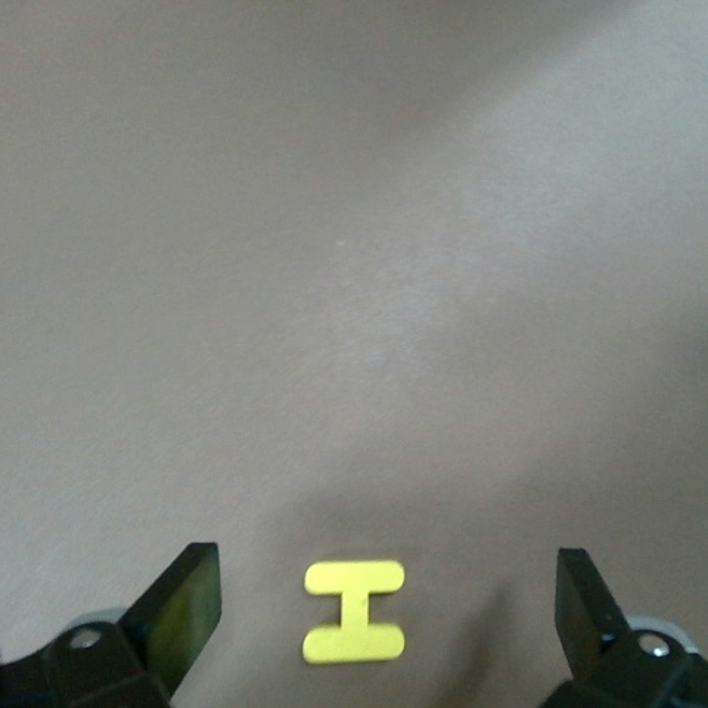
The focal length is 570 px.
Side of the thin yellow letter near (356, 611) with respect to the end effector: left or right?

left

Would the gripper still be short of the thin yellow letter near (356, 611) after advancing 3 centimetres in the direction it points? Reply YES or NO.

NO

